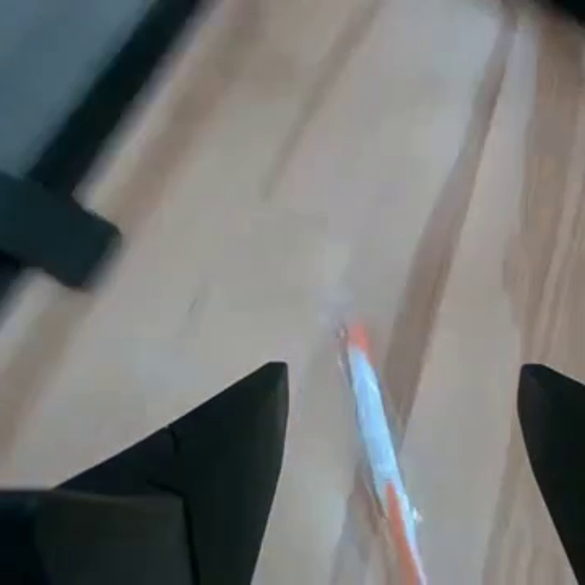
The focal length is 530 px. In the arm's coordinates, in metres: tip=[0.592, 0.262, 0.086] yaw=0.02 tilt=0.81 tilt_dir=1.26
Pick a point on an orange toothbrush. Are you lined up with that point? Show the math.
Orange toothbrush: pixel (379, 431)
Spot straight below the gripper: (305, 438)
Error right in the picture ≈ 0.028 m
Error up in the picture ≈ 0.003 m
Picture right, in the arm's axes = (cos(yaw), sin(yaw)) = (cos(0.02), sin(0.02)) = (1.000, 0.020)
Picture up, in the arm's axes = (-sin(yaw), cos(yaw)) = (-0.020, 1.000)
Move = error right × picture right + error up × picture up = 0.028 × (1.000, 0.020) + 0.003 × (-0.020, 1.000) = (0.028, 0.004) m
New position = tip + move = (0.592, 0.262) + (0.028, 0.004) = (0.620, 0.266) m
Length of the move = √(0.028² + 0.004²) = 0.028 m
Lined up (within 0.02 m)? 0.028 ≥ 0.02, so no
